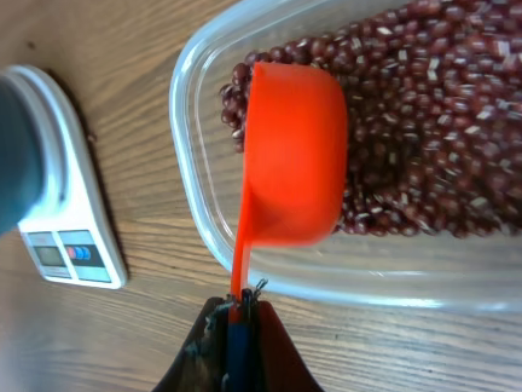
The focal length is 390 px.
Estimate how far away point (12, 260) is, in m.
0.531
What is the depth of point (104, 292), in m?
0.401
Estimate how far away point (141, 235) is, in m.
0.339
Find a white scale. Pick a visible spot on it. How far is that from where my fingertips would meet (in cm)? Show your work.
Where the fingertips would meet: at (248, 320), depth ≈ 9.5 cm
White scale: at (68, 237), depth ≈ 37.6 cm
Ahead = object depth - fingertip depth = 37.6 - 9.5 = 28.1 cm
Right of the fingertips ≈ -17.4 cm
Down from the fingertips ≈ 2.5 cm
Straight-line distance = sqrt(ahead^2 + right^2 + down^2) = sqrt(28.1^2 + (-17.4)^2 + 2.5^2) = 33.1 cm
